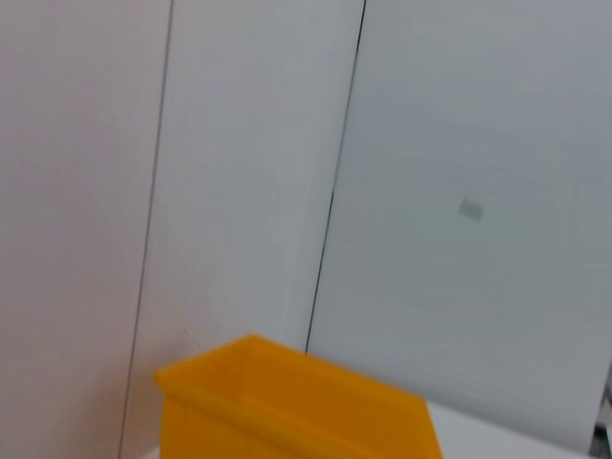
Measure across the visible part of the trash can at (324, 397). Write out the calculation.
True size ~ 21.4 cm
Edge pixels: (163, 397), (421, 397)
Size in pixels = 421 - 163 = 258 px
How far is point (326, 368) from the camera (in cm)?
53.3
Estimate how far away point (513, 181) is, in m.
0.75
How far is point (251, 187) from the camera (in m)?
0.64
